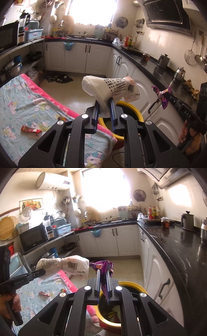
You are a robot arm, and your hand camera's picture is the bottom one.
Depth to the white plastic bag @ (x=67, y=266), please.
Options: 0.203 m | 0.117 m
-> 0.203 m
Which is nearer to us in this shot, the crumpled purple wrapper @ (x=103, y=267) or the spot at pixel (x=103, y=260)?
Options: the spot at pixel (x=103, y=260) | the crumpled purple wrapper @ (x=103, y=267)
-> the crumpled purple wrapper @ (x=103, y=267)
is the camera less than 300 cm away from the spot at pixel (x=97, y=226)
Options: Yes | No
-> Yes
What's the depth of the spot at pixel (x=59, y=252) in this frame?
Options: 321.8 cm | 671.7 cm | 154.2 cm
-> 154.2 cm
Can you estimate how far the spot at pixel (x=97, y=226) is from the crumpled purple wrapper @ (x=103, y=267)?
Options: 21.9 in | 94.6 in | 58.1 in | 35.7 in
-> 58.1 in
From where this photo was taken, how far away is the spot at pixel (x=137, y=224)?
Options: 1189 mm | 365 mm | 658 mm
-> 1189 mm
